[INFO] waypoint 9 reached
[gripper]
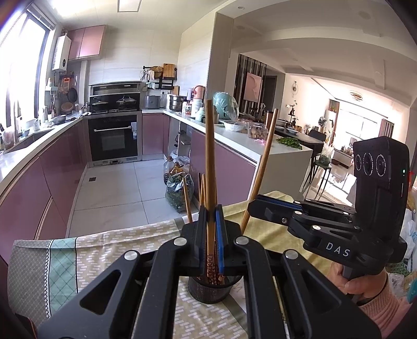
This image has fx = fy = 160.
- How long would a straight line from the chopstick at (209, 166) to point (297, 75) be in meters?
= 5.03
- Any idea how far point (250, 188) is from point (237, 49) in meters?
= 3.23
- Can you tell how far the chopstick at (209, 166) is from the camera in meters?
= 0.11
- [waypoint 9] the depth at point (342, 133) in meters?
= 4.65
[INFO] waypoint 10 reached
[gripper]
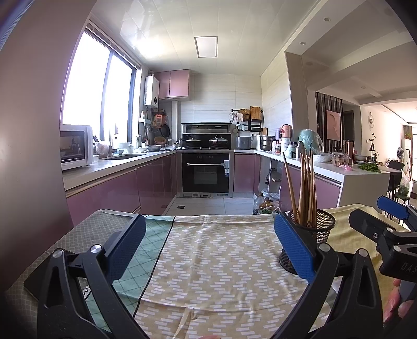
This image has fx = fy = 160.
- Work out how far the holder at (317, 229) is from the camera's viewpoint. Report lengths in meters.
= 0.18
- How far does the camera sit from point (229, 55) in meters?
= 2.00
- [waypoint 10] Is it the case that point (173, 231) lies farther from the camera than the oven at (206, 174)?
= no
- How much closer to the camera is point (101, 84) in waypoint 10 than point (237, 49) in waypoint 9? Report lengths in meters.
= 1.34
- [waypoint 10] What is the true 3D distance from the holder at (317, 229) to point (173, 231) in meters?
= 0.31
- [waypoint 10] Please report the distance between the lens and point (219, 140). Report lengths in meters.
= 2.57
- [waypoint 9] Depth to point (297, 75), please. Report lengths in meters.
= 3.54
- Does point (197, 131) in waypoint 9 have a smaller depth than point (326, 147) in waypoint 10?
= yes
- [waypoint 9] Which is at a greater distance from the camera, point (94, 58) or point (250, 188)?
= point (94, 58)
